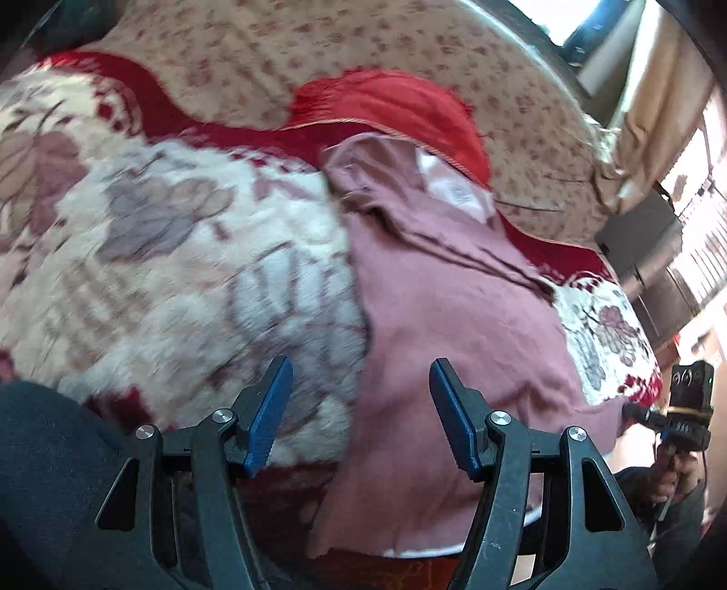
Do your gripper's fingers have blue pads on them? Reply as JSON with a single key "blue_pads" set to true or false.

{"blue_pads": true}

point [225, 79] vs point [497, 148], which is further away

point [497, 148]

Depth estimate for the dusty-pink garment at [455, 318], please. Roughly is fine.

about 0.25 m

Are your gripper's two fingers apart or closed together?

Apart, open

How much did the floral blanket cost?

I can't tell the blanket's price from this photo.

I want to know how far the red cushion at [400, 114] is from the camera. Roughly is fine.

about 0.38 m

Does the camera see the point at [450, 189] from a shorter distance than point [146, 429]? Reply YES or NO.

NO

